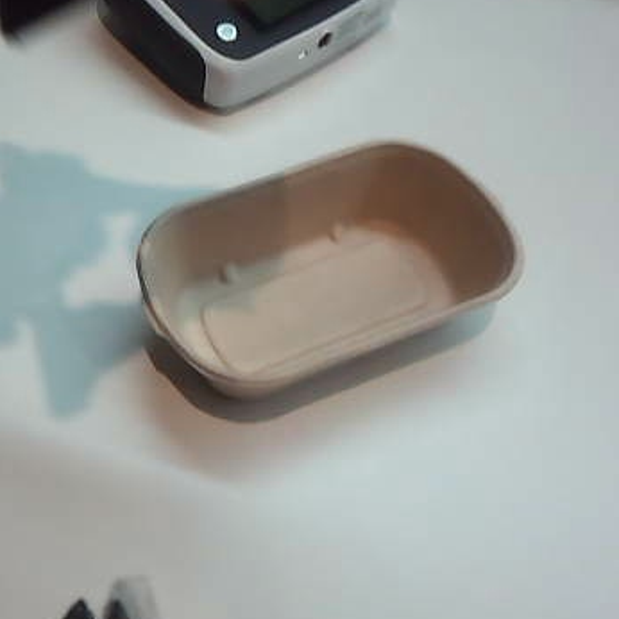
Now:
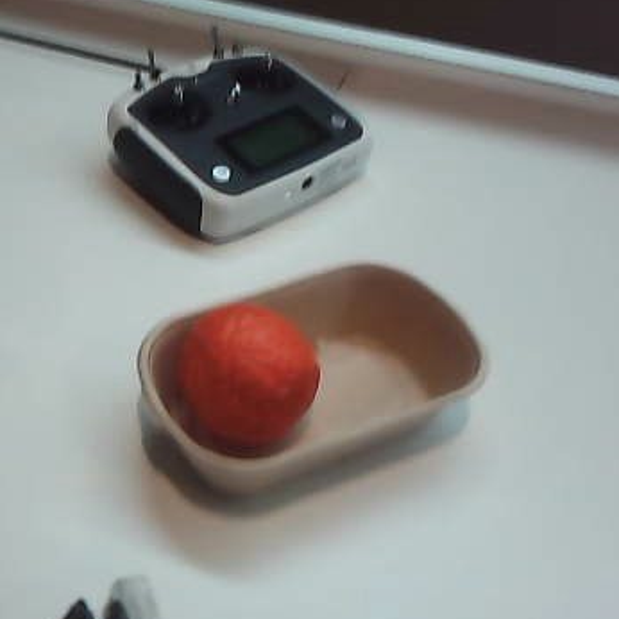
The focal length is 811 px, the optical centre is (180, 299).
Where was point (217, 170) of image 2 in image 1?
[222, 29]
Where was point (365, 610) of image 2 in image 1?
[378, 524]
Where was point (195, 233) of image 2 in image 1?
[198, 102]
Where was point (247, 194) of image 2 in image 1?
[257, 57]
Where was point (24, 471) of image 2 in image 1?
[18, 378]
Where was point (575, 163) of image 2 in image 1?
out of view
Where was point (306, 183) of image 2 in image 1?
[323, 41]
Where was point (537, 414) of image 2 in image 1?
[568, 307]
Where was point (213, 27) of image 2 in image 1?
out of view
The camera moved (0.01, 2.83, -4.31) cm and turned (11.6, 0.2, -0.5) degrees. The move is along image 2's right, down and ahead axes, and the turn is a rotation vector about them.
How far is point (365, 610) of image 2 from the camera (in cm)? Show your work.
Match in image 1: (378, 524)
Lens distortion: small
With the camera's turn undone = (378, 524) rotated by (-11.6, -0.2, 0.5) degrees = (388, 716)
Parallax in y = 716 − 610 = 106 px
Pixels from centre = 716 − 299 = 417 px
Depth = (focal length × move down − pixels from centre × move ahead) ÷ parallax = (811 × 2.83 − 417 × (-4.31)) ÷ 106 = (2295.13 − (-1797.27)) ÷ 106 = 4092.4 ÷ 106 = 38.6 cm
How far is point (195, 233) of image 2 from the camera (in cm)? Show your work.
Match in image 1: (198, 102)
Lens distortion: small
With the camera's turn undone = (198, 102) rotated by (-11.6, -0.2, 0.5) degrees = (196, 270)
Parallax in y = 270 − 233 = 37 px
Pixels from centre = 270 − 299 = -29 px
Depth = (focal length × move down − pixels from centre × move ahead) ÷ parallax = (811 × 2.83 − (-29) × (-4.31)) ÷ 37 = (2295.13 − 124.99) ÷ 37 = 2170.14 ÷ 37 = 58.7 cm
